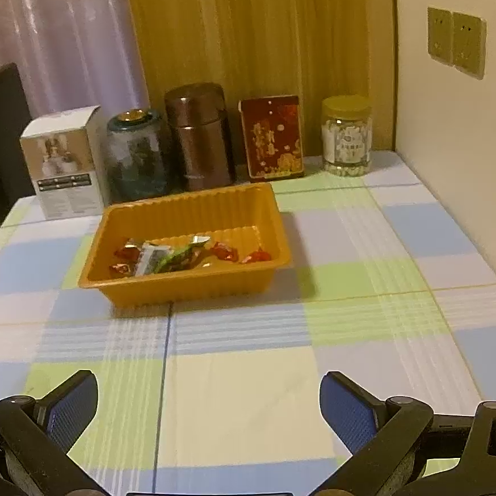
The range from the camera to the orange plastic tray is 676 millimetres.
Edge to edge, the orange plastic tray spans 269 millimetres.
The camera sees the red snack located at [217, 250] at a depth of 621 millimetres.
